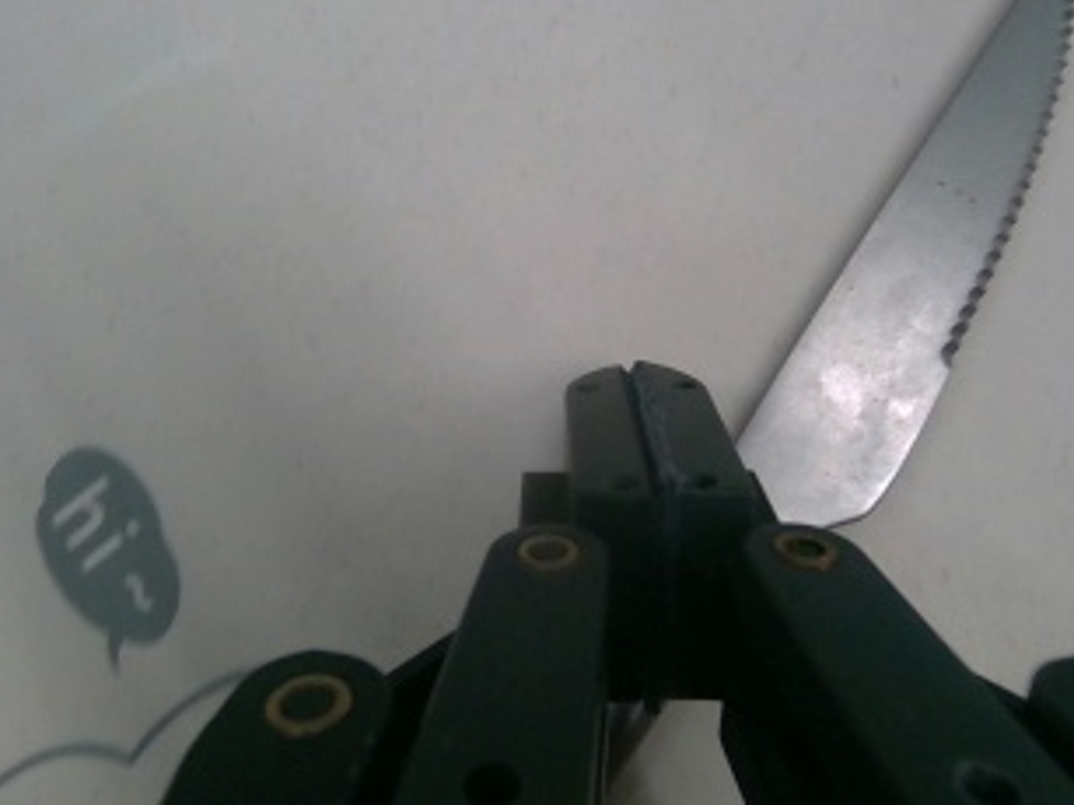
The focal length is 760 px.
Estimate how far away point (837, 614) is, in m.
0.063
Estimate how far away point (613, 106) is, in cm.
12.3
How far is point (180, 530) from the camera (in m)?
0.114
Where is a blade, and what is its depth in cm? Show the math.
Position in the image: (904, 334)
Endpoints: (879, 214), (987, 279)
Size in pixels = √((987 - 879)² + (279 - 214)²) = 126 px
Actual size ≈ 1.9 cm
Depth = focal length · actual size / size in pixels = 760 · 1.9 / 126 = 11.5 cm
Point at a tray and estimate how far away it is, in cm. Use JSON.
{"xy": [257, 229], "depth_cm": 12.3}
